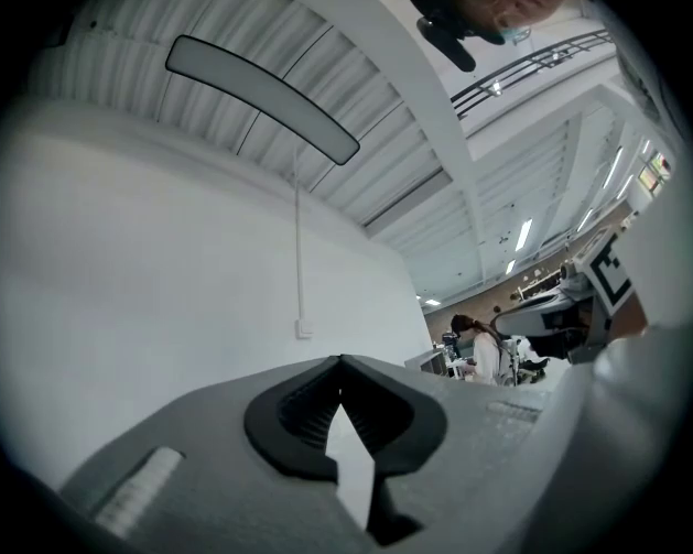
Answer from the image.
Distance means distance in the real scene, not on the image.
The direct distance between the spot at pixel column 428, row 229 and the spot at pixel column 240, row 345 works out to 8 ft.
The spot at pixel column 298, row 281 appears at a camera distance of 3 ft.
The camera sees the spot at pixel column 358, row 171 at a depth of 4 ft.
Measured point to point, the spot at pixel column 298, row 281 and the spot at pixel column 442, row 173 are 6 ft apart.
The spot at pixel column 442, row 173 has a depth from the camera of 5 ft.
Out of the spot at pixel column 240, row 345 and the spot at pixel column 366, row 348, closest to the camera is the spot at pixel column 240, row 345.
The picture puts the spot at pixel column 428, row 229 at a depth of 8 ft.
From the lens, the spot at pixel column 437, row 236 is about 8 ft away.
